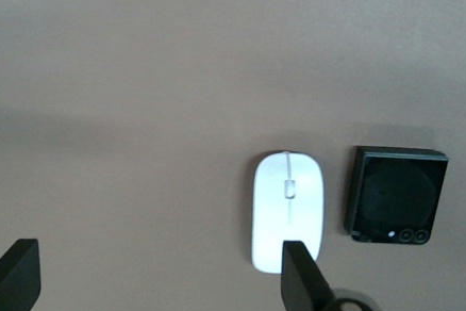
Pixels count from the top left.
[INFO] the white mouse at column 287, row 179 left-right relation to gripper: right
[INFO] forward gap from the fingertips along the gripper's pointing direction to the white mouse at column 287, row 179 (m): 0.17
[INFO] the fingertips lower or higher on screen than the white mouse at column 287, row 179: lower
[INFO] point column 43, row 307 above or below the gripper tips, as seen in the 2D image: below
